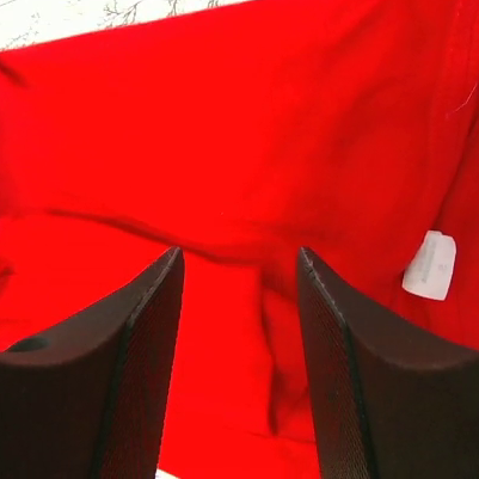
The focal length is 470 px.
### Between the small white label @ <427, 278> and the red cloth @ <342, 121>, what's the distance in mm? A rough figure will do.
69

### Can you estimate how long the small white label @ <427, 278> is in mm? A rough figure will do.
26

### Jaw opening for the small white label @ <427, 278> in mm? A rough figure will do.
15

